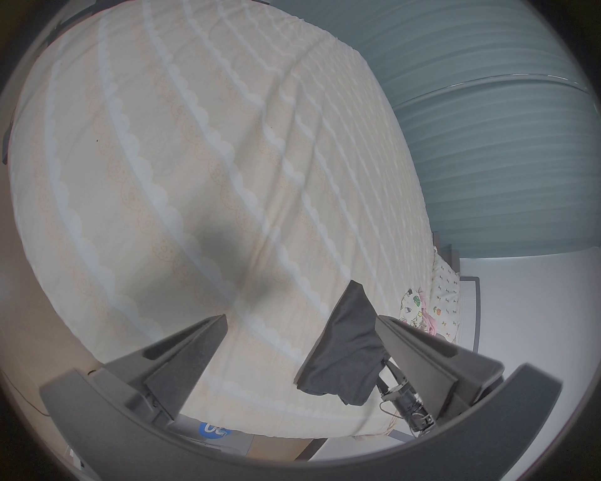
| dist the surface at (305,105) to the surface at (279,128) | 10 cm |
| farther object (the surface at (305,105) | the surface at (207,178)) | The surface at (305,105) |
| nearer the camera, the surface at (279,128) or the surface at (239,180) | The surface at (239,180) |
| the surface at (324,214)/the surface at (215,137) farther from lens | The surface at (324,214) |
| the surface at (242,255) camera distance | 16 cm |
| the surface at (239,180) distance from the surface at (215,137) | 5 cm |
